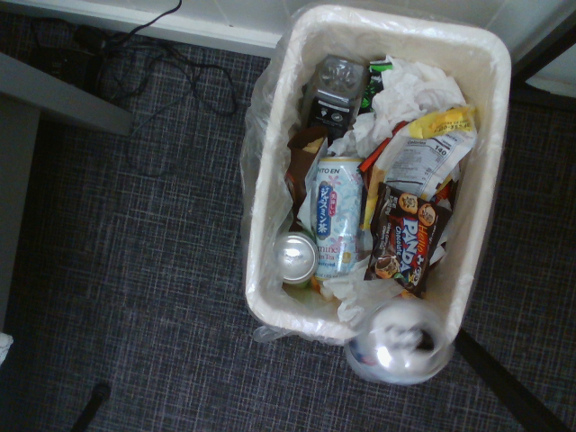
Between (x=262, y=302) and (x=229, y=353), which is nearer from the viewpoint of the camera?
(x=262, y=302)

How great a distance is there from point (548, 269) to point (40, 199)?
89.1 cm

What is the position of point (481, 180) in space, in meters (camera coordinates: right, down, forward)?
(0.189, -0.030, 0.540)

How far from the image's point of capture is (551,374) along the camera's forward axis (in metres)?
0.907

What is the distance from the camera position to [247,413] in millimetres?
952

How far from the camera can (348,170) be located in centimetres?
60.9

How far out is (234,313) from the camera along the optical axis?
958 millimetres

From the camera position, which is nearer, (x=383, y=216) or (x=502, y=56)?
(x=502, y=56)

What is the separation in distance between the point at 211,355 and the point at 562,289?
1.963 feet

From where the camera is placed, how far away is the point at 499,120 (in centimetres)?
53.1

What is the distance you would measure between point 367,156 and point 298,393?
50.6cm

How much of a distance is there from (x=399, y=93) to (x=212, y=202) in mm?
473

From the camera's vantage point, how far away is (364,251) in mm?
603

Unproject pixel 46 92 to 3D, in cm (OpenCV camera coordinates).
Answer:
(-32.3, -15.8, 73.3)

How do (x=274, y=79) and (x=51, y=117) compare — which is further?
(x=51, y=117)

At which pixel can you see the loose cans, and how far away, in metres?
(337,217), 0.614 metres

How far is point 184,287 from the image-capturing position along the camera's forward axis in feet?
3.178

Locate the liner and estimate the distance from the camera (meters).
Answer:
(261,171), 0.552 meters

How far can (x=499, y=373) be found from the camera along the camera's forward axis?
539 mm
